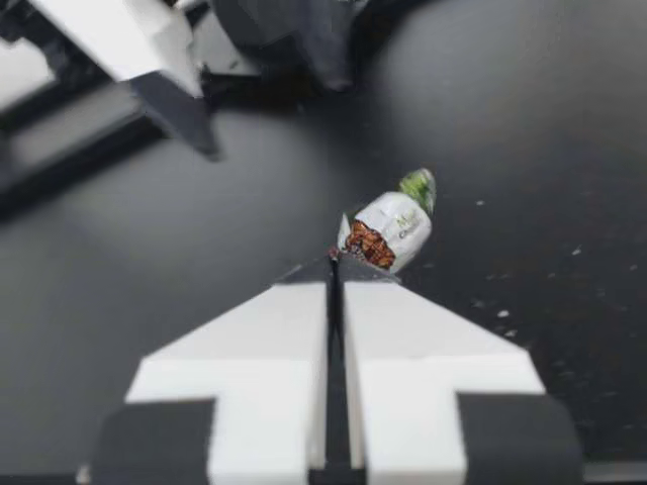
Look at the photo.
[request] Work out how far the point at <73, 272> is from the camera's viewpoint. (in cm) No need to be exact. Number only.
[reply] 53
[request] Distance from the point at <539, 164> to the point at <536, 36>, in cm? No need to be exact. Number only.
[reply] 13
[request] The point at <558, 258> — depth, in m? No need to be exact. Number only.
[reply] 0.34
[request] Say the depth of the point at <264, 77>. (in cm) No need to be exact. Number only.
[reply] 56
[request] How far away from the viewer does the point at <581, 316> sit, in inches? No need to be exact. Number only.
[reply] 13
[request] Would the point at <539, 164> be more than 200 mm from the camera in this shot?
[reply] Yes
